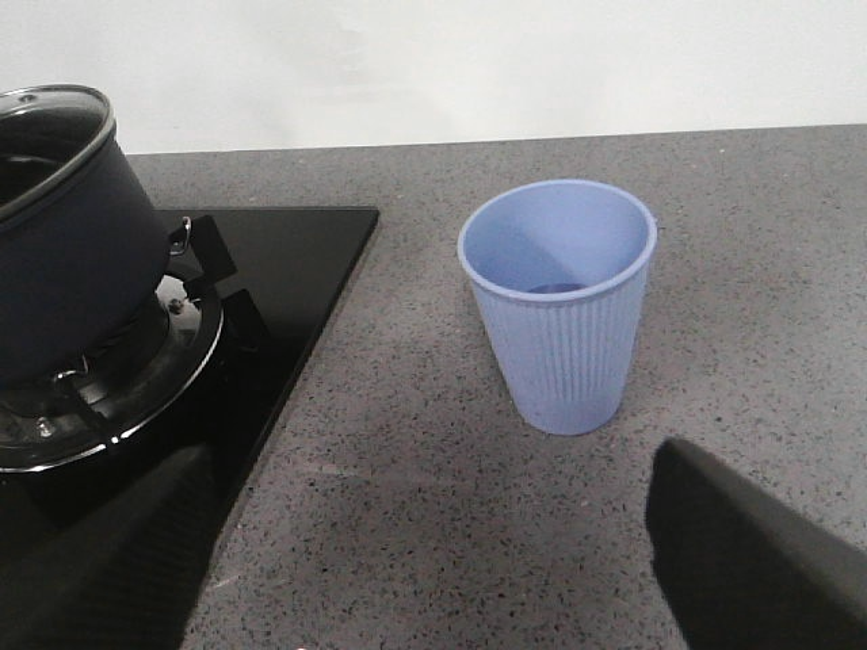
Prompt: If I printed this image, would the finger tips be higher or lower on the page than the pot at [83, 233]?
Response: lower

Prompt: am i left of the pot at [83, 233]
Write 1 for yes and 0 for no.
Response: 0

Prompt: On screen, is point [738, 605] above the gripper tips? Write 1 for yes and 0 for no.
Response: 0

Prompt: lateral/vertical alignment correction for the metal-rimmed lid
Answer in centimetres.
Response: left: 20.5, then up: 3.5

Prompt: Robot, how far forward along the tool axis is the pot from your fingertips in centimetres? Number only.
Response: 22.0

